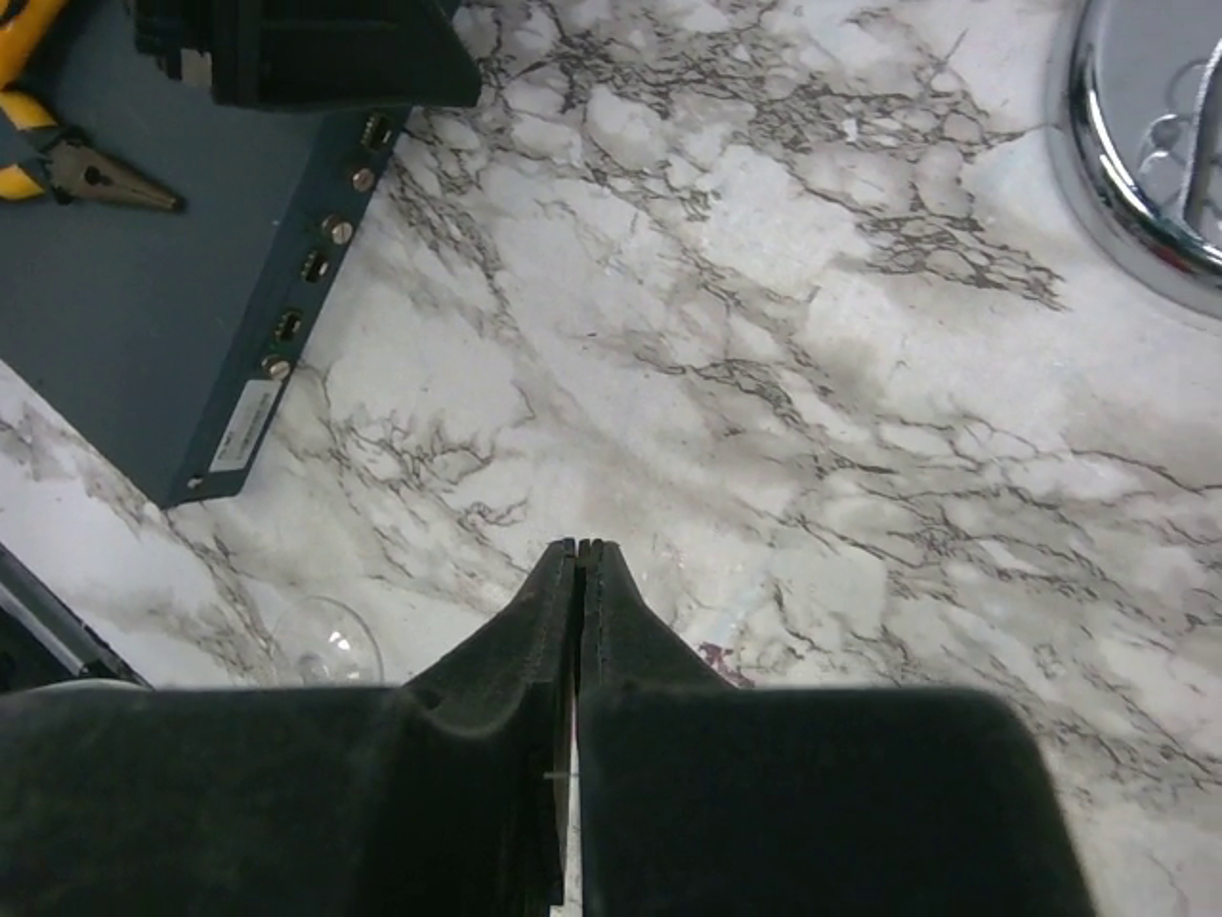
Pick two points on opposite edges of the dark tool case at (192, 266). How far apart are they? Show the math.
Real span ≈ 14.0 cm
Edge pixels: (44, 199), (313, 321)
Apparent span = √((313 − 44)² + (321 − 199)²) = 295 px
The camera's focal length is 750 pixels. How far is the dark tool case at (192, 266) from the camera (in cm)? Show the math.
Distance = focal length × real span ÷ apparent span = 750 × 14.0 ÷ 295 = 35.6 cm
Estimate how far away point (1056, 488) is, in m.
0.243
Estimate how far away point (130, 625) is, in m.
0.413
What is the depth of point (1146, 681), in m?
0.238
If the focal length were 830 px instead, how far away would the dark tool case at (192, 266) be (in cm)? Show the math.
Distance = focal length × real span ÷ apparent span = 830 × 14.0 ÷ 295 = 39.4 cm
